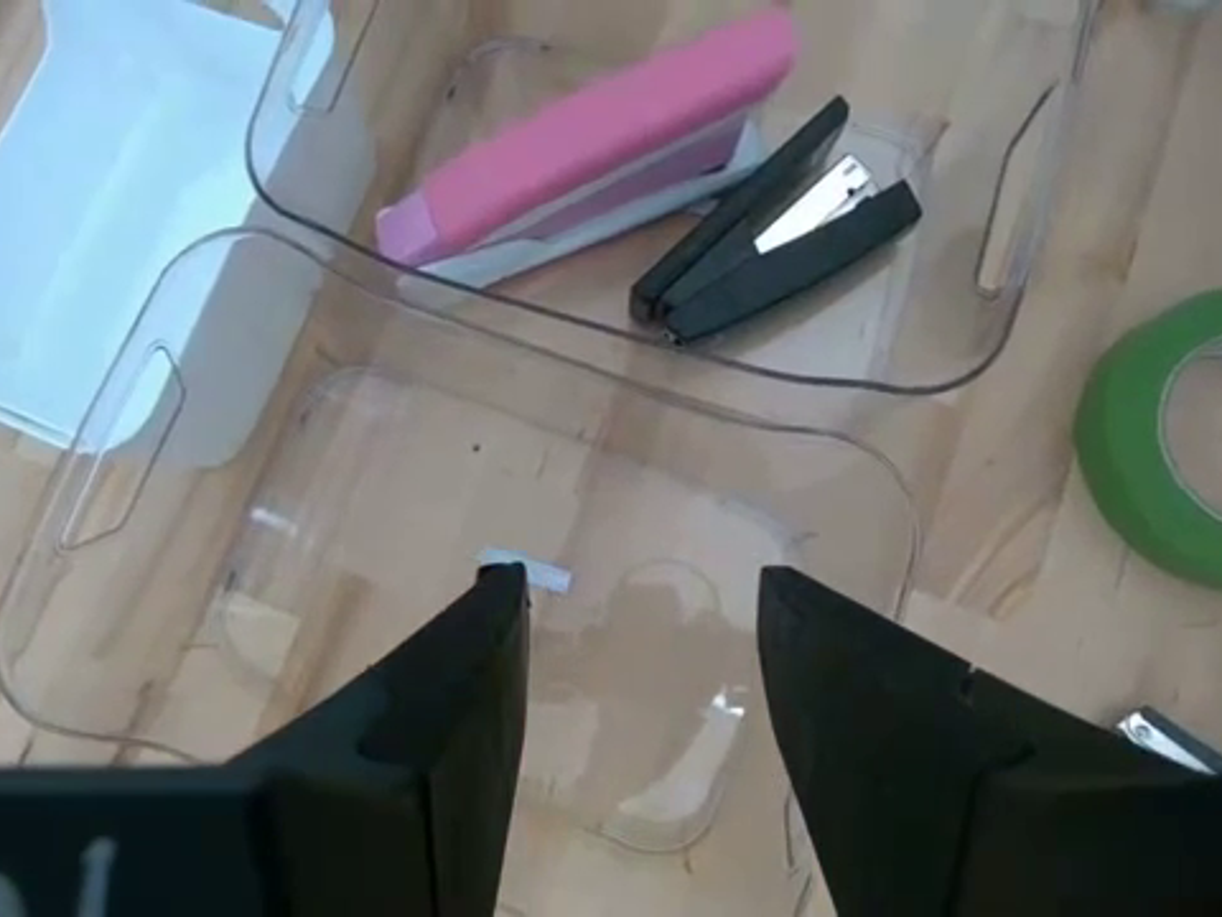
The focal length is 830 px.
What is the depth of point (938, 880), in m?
0.064
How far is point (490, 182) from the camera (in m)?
0.314
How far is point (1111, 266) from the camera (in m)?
0.356
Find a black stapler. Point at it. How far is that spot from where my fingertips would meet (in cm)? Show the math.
Where the fingertips would meet: pixel (650, 611), depth ≈ 11.0 cm
Black stapler: pixel (767, 245), depth ≈ 36.0 cm
Forward = object depth − fingertip depth = 36.0 − 11.0 = 25.0 cm
Right of the fingertips ≈ 7.4 cm
Down from the fingertips ≈ -11.6 cm
Total distance = √(forward² + right² + down²) = √(25.0² + 7.4² + (-11.6)²) = 28.5 cm
